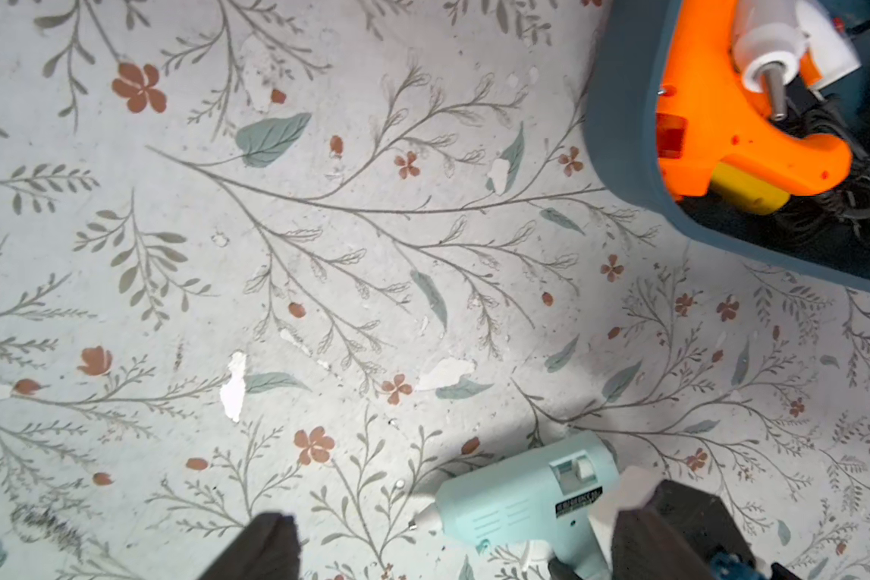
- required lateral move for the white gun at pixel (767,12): right
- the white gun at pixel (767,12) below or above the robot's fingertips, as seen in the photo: above
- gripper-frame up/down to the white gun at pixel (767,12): 2.9 inches up
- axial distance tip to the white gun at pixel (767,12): 6.8 inches
